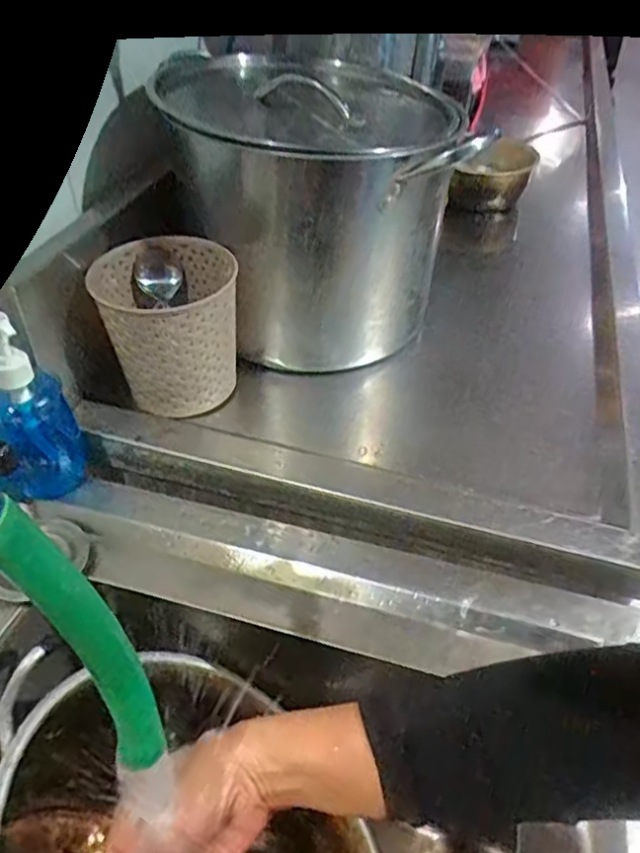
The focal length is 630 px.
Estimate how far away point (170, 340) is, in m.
0.58
